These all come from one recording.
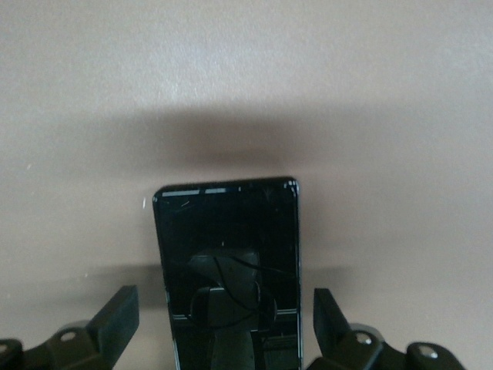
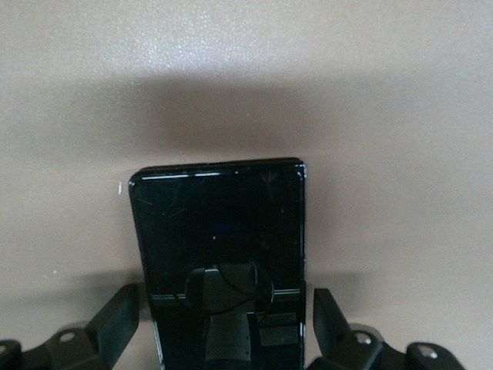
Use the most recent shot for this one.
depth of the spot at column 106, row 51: 10.7 cm
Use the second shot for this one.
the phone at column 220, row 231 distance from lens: 12.3 cm
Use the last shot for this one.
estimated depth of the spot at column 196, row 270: 12.8 cm
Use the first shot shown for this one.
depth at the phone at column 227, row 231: 14.7 cm
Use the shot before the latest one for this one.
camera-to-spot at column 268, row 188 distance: 14.4 cm
